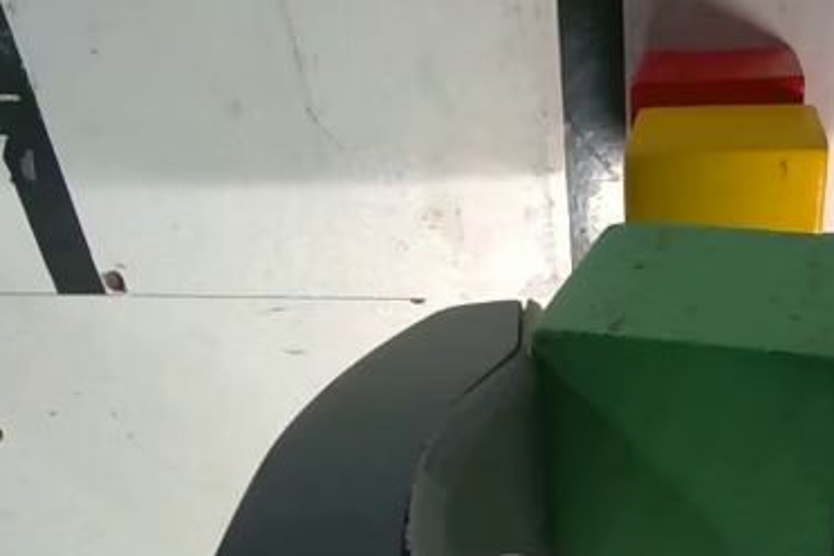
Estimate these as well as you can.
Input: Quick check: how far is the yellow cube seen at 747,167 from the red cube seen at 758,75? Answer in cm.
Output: 4.4 cm
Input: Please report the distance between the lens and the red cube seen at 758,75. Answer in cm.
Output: 20.2 cm
